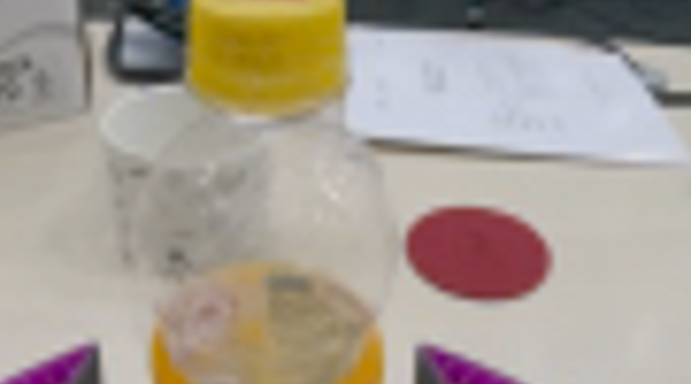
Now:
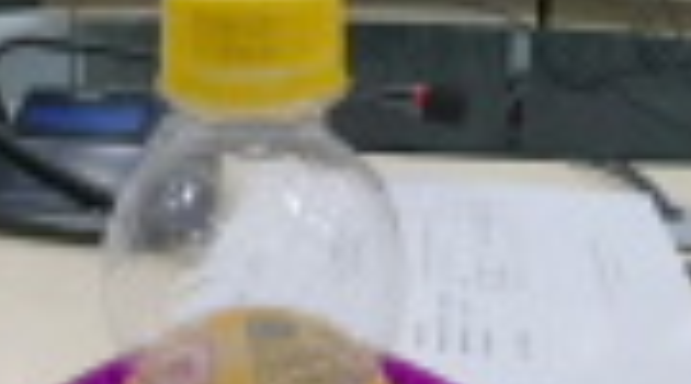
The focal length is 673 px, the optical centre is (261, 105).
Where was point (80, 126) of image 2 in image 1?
hidden
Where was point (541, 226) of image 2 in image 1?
[550, 68]
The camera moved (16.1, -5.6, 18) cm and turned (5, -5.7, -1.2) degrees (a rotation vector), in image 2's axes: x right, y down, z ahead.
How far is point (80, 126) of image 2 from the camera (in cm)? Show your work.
Same point in image 1: hidden, so can't triangulate
Estimated depth ~ 49.1 cm
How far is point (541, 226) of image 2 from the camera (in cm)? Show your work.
Same point in image 1: (550, 68)
Lens distortion: too large to triangulate
Estimated depth ~ 40.7 cm
